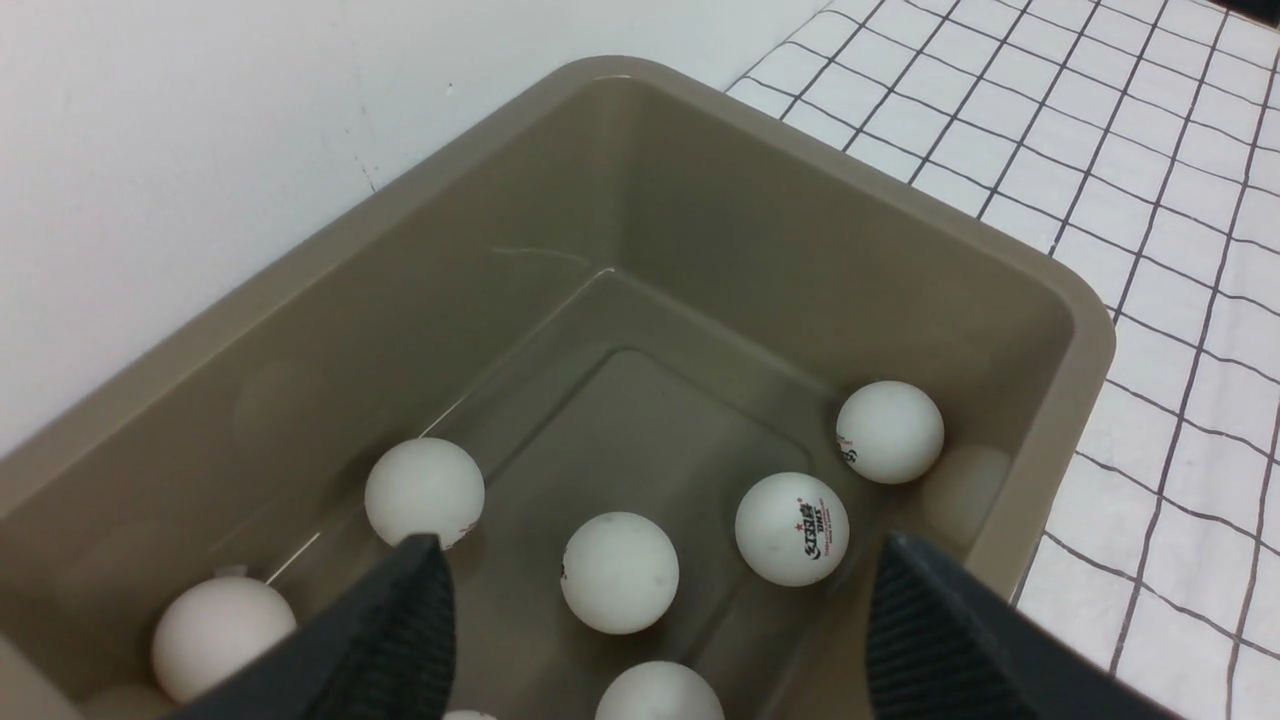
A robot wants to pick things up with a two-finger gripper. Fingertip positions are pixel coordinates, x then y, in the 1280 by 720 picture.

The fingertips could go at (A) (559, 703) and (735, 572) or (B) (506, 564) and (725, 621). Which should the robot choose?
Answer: B

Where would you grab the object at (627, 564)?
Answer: [[530, 571], [702, 610]]

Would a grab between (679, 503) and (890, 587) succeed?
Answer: No

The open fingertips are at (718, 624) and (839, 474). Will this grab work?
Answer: Yes

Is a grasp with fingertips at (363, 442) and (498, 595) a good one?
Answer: No

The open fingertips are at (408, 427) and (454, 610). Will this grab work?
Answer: No

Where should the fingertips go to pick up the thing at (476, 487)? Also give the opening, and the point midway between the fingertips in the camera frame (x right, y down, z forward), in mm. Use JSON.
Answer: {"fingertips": [[344, 601], [500, 440]], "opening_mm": 80, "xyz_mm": [-77, 51, 322]}

